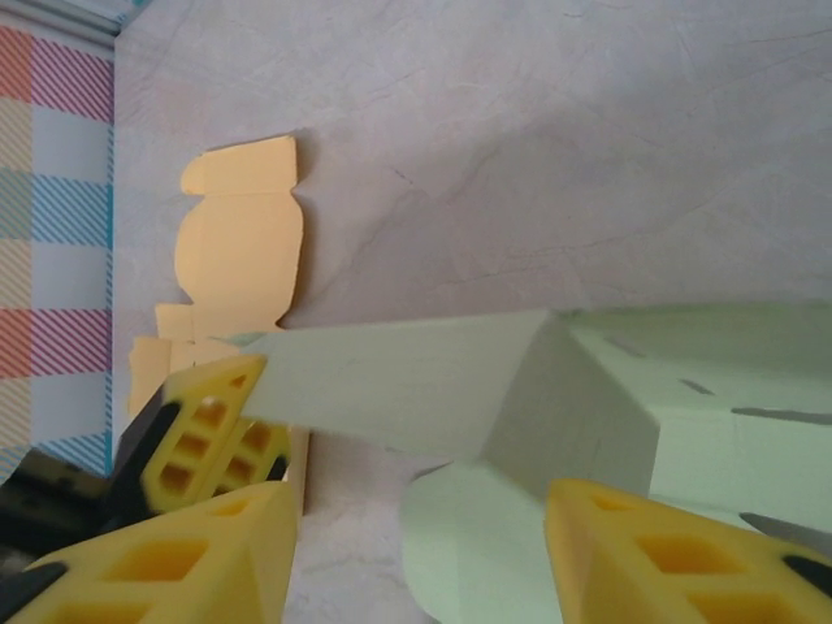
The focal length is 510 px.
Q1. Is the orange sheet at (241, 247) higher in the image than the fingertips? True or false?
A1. true

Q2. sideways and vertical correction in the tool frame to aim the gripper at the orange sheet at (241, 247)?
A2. 0.145 m left, then 0.067 m down

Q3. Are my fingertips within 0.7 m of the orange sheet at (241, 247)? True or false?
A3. true

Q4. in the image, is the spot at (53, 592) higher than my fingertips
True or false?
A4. false

